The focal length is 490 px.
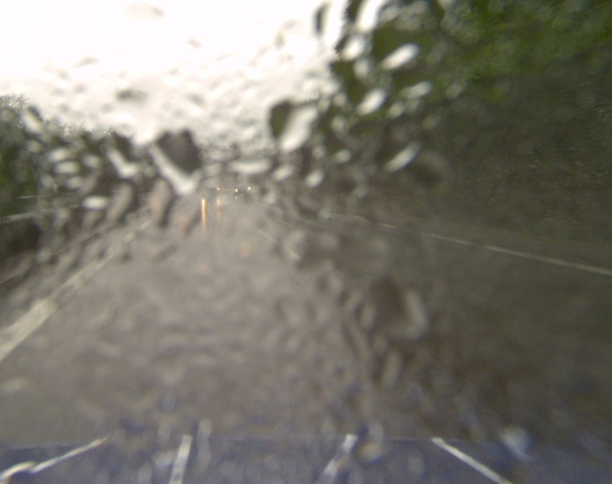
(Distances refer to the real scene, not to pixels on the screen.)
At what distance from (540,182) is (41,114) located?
66.8 m

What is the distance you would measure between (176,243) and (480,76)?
10815 mm

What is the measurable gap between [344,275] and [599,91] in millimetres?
6984

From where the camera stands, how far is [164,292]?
7146 millimetres

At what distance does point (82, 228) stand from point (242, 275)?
748 cm

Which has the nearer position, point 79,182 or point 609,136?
point 609,136

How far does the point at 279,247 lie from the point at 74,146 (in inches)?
2650

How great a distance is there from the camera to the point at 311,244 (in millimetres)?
12260

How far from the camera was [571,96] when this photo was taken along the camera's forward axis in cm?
1216

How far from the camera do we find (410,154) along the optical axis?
773 inches

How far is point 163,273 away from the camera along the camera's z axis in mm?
8718

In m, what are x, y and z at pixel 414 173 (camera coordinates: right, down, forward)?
(3.61, -2.53, 18.92)

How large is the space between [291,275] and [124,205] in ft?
49.9

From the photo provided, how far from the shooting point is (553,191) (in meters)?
12.0

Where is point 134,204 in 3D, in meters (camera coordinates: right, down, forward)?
(-9.33, -1.96, 24.69)

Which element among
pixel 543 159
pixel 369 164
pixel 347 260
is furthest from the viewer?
pixel 369 164

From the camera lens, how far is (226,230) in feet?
54.0

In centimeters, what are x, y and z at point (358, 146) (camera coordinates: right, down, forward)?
(237, -498, 2608)

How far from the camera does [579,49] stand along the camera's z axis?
13298mm

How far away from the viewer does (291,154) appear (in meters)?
49.3

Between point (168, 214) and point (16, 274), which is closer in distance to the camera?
point (16, 274)

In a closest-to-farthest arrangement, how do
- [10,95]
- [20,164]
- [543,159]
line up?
[543,159] → [20,164] → [10,95]

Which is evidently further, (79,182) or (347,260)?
(79,182)
